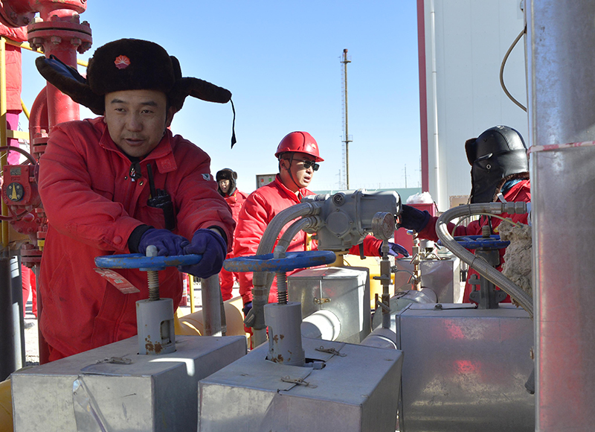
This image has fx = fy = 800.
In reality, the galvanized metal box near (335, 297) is 0.4 meters wide.
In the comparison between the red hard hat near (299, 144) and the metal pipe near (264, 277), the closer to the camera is the metal pipe.
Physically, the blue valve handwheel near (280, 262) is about 0.3 meters in length.
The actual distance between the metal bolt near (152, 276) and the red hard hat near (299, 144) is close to 2.8 meters.
